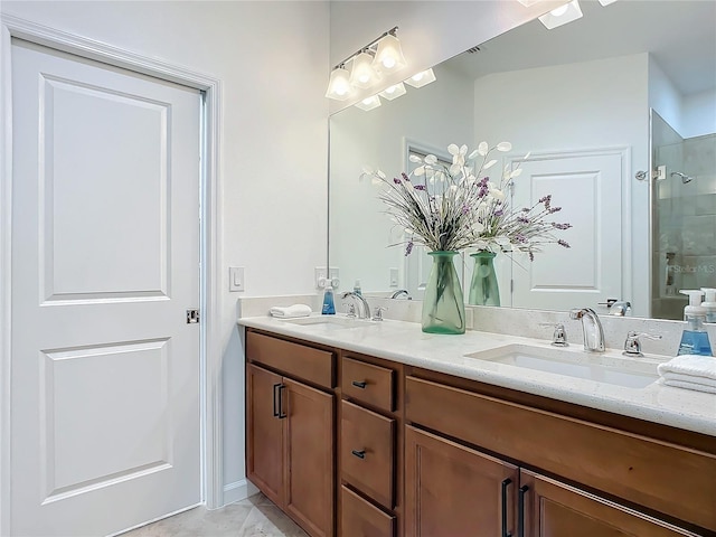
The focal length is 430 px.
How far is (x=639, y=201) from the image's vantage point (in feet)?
4.32

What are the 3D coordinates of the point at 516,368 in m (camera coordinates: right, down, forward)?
(0.38, 0.24, 1.04)

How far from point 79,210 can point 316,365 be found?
1.13 meters

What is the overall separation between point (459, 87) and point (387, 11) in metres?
0.63

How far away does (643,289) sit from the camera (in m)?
1.30

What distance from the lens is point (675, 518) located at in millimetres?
729

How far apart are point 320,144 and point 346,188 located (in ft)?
0.95

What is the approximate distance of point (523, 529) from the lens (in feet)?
3.04

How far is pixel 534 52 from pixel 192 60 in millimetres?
1454

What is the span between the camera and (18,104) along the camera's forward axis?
1580mm

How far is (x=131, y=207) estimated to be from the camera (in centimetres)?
183

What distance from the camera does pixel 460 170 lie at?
169 centimetres

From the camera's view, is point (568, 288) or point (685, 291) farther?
point (568, 288)

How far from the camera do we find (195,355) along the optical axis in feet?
6.56

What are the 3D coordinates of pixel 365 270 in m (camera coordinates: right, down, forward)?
(0.04, 0.01, 2.28)

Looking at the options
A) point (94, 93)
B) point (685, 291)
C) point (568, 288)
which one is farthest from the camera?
point (94, 93)

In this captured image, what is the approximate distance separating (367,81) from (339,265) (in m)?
0.98

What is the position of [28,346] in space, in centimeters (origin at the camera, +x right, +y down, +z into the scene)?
(-124, 29, 160)

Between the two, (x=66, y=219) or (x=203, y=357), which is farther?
(x=203, y=357)

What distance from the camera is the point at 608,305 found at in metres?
1.37

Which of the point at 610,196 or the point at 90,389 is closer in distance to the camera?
the point at 610,196

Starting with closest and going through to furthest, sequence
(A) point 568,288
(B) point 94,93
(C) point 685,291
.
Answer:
(C) point 685,291 < (A) point 568,288 < (B) point 94,93

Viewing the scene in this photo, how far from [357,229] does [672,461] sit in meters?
1.77
